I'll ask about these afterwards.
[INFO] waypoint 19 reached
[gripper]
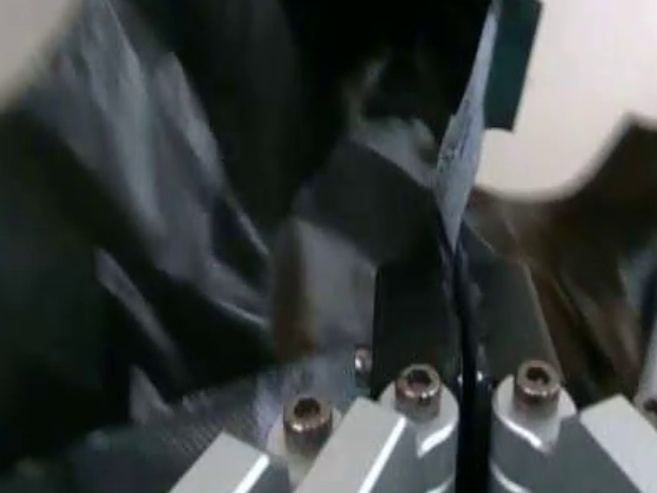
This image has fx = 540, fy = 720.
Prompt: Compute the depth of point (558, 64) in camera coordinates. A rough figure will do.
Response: about 0.55 m

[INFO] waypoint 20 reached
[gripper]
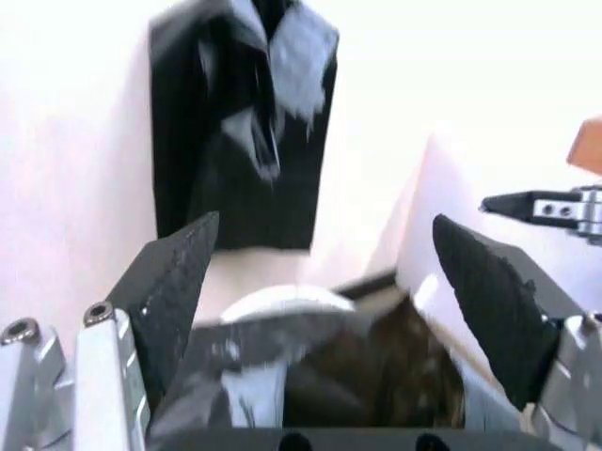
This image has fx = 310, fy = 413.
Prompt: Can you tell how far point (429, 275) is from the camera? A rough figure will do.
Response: about 0.89 m

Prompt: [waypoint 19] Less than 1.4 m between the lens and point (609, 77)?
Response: yes

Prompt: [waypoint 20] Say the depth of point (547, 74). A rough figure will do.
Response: about 0.88 m

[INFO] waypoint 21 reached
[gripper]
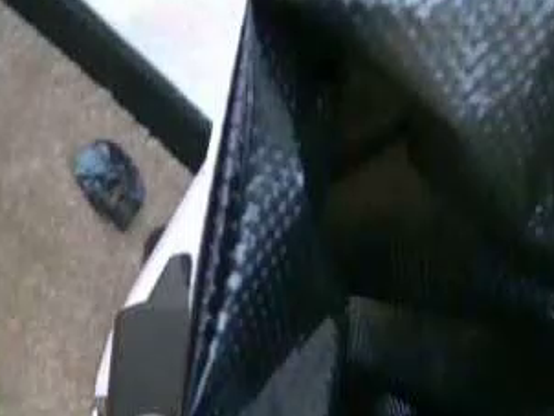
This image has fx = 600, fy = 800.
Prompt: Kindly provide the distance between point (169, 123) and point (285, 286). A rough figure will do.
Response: about 0.46 m

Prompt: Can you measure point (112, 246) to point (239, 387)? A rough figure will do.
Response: about 0.43 m

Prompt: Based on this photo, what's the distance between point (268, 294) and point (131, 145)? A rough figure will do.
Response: about 0.46 m

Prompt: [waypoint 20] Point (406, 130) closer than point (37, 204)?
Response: no

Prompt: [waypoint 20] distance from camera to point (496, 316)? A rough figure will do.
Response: about 0.10 m

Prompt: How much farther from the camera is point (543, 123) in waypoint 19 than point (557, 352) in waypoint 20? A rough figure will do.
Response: 0.51 m

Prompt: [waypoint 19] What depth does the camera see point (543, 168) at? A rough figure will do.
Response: about 0.62 m

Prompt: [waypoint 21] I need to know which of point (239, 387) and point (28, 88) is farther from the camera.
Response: point (28, 88)

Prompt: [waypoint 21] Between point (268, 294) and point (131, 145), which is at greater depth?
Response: point (131, 145)

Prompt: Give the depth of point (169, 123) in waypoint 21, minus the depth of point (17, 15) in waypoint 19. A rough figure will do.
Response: 0.13 m

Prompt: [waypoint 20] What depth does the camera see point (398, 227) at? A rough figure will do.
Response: about 0.92 m

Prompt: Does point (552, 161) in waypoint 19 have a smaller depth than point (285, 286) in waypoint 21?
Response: no

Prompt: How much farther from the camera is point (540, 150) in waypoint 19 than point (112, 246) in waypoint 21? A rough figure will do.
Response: 0.11 m

